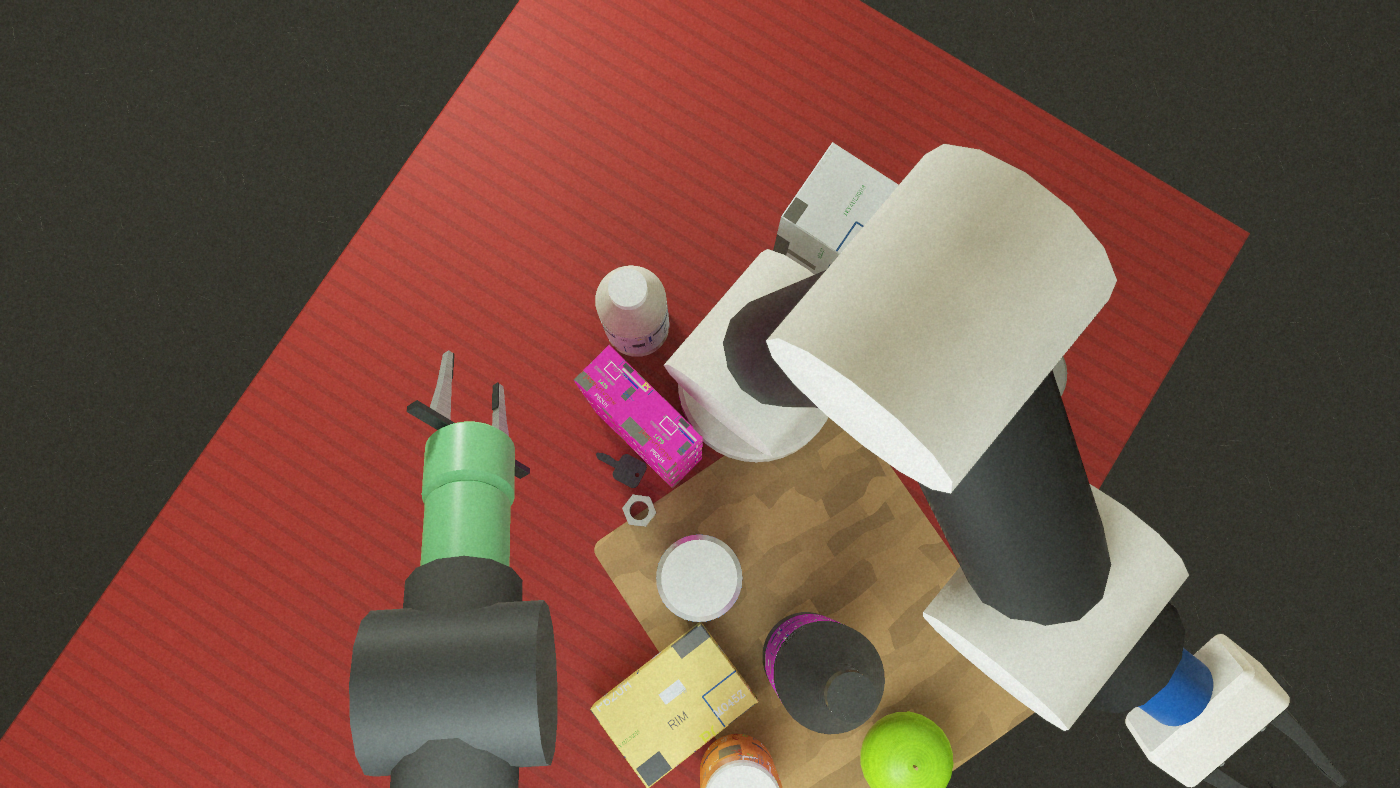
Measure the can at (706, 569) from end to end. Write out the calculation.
Actual size ≈ 6.5 cm
Edge pixels: (668, 608), (729, 547)
Apparent size = √((729 − 668)² + (608 − 547)²) = 86 px
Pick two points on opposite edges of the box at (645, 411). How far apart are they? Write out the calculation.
Actual size ≈ 4.1 cm
Edge pixels: (620, 436), (661, 396)
Apparent size = √((661 − 620)² + (436 − 396)²) = 57 px
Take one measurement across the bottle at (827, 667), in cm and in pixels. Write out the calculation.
Actual size ≈ 7.4 cm
Edge pixels: (779, 697), (870, 642)
Apparent size = √((870 − 779)² + (697 − 642)²) = 106 px
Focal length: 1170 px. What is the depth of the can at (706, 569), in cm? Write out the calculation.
Depth = focal length × actual size ÷ apparent size = 1170 × 6.5 ÷ 86 = 88.4 cm
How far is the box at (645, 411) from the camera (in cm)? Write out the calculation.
Depth = focal length × actual size ÷ apparent size = 1170 × 4.1 ÷ 57 = 84.2 cm
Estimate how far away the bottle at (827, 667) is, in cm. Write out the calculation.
Depth = focal length × actual size ÷ apparent size = 1170 × 7.4 ÷ 106 = 81.7 cm
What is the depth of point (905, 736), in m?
0.935
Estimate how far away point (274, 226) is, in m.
1.902
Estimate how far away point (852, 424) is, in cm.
54.2
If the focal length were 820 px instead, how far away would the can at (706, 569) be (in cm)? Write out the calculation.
Depth = focal length × actual size ÷ apparent size = 820 × 6.5 ÷ 86 = 62.0 cm
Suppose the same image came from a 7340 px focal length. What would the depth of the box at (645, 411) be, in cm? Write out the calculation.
Depth = focal length × actual size ÷ apparent size = 7340 × 4.1 ÷ 57 = 528.0 cm
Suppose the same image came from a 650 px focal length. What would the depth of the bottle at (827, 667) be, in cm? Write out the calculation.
Depth = focal length × actual size ÷ apparent size = 650 × 7.4 ÷ 106 = 45.4 cm
